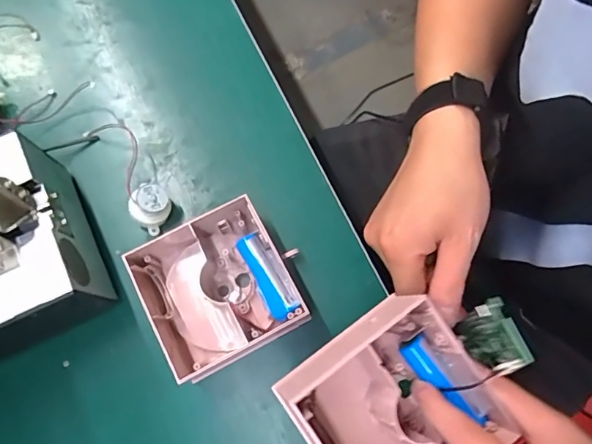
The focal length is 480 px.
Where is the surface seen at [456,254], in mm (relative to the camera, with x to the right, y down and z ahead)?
(103, 21, 306)

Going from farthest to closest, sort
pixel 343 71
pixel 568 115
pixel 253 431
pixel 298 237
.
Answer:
pixel 343 71, pixel 298 237, pixel 253 431, pixel 568 115

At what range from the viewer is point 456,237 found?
0.305 metres

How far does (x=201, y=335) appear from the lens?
1.201 feet

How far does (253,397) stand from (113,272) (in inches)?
5.84

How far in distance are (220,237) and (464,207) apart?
0.186 m

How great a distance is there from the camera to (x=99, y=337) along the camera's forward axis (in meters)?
0.378

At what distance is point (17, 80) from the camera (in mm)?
430

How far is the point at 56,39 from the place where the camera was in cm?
44.4

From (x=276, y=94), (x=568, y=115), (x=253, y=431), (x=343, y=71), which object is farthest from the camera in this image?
(x=343, y=71)

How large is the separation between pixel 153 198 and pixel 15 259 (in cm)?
10.3

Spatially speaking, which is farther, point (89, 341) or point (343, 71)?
point (343, 71)

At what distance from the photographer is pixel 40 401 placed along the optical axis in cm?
36.5

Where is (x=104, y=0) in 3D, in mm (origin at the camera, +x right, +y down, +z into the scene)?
(-180, -209, 456)

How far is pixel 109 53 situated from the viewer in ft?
1.448

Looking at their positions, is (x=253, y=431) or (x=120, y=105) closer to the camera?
(x=253, y=431)

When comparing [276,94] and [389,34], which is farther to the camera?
[389,34]

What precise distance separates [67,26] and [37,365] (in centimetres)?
30.2

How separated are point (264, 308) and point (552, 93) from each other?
24.4cm

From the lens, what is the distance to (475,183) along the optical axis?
0.307 m

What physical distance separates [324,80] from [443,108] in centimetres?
97.0

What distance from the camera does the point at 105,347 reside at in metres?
0.377

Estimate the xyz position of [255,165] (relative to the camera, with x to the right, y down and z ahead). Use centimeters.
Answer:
(-3.5, -4.8, 41.2)
